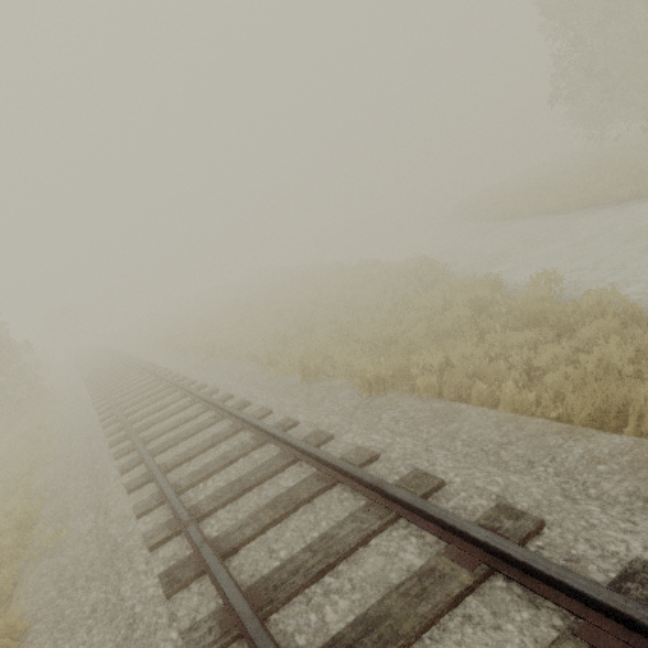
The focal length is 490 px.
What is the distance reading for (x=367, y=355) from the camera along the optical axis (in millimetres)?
10385

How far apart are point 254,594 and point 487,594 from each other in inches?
69.0

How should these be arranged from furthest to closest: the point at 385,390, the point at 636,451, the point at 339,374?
the point at 339,374 → the point at 385,390 → the point at 636,451

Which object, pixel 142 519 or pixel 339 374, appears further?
pixel 339 374

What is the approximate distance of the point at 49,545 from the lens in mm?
6329

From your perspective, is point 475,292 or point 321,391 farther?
point 475,292

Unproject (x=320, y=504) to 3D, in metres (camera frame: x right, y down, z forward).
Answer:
(-0.05, 1.80, 4.74)

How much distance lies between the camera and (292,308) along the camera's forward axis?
19.7 meters

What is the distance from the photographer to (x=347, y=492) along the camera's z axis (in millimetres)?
4778

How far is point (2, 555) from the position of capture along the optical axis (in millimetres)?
7664

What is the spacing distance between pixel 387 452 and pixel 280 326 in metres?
11.9

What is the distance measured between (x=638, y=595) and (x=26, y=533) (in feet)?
26.3

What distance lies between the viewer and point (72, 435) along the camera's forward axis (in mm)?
12351

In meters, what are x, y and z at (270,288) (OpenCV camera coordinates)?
(-3.44, -2.12, 30.19)

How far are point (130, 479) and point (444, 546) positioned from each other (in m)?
5.48

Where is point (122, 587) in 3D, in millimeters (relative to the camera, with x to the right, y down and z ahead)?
(-2039, 2672, 4624)

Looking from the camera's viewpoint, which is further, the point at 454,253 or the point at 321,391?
the point at 454,253

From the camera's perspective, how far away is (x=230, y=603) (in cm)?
345

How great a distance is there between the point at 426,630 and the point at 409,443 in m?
2.56

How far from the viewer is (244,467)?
20.4 feet

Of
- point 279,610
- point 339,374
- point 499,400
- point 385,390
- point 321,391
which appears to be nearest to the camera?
point 279,610
